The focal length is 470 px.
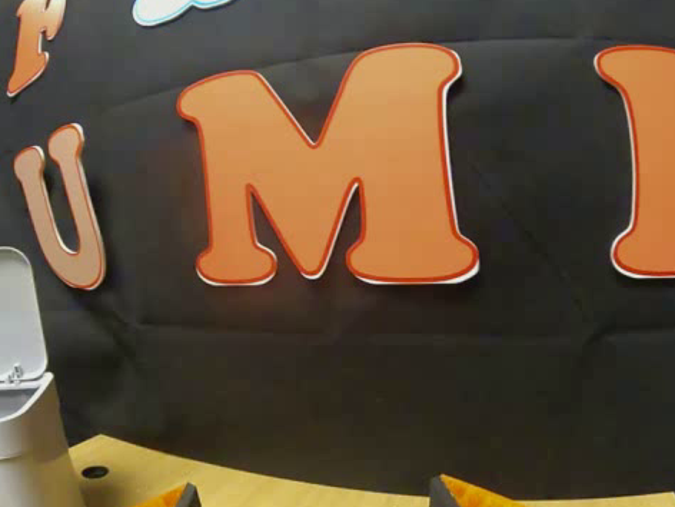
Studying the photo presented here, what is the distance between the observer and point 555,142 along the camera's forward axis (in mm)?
465

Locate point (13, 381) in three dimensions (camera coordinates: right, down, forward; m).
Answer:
(-0.427, 0.186, 0.476)

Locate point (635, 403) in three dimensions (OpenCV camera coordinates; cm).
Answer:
(39.6, 20.8, 48.0)

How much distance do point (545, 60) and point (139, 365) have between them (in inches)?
30.76

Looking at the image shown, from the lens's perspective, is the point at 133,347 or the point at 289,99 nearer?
the point at 289,99

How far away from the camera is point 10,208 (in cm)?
73.2

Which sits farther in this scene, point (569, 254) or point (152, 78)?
point (152, 78)

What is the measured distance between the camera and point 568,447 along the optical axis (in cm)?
51.9

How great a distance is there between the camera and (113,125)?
0.635 meters

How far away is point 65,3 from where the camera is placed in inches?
26.18

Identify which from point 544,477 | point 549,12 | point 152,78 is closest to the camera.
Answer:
point 549,12

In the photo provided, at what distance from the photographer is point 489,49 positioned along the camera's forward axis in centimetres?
47.0

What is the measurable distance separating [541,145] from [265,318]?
0.425m

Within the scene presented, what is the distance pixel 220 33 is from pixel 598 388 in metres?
0.734

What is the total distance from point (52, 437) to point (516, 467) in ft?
2.011

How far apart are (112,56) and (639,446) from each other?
1.045 metres

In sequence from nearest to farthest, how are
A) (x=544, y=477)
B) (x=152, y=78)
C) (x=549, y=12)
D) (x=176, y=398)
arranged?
(x=549, y=12), (x=544, y=477), (x=152, y=78), (x=176, y=398)

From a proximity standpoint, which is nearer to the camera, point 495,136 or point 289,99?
point 495,136

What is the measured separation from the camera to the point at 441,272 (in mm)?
520

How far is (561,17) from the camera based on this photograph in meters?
0.440

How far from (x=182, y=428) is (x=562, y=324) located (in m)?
0.631

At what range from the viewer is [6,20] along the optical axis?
71.3cm

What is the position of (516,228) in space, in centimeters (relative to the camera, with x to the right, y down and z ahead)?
(20.3, -3.5, 49.2)
